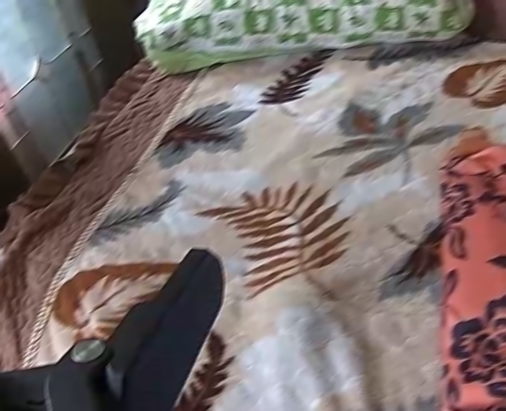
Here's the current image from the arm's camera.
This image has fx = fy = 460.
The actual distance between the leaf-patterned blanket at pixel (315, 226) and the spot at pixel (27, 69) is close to 0.830 m.
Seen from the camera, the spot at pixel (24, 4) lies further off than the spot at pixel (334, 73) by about 0.242 m.
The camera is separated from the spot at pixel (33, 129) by 1.005 m.
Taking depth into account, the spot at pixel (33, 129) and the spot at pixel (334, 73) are 0.741 m apart.
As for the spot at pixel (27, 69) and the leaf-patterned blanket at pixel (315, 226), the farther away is the spot at pixel (27, 69).
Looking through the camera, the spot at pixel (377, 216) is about 0.462 m away.
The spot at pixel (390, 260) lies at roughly 0.420 m from the camera.
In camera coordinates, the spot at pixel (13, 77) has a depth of 0.923 m.
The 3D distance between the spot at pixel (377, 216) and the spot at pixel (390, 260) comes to 0.060 m.
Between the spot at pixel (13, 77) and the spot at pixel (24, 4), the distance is 0.162 m.
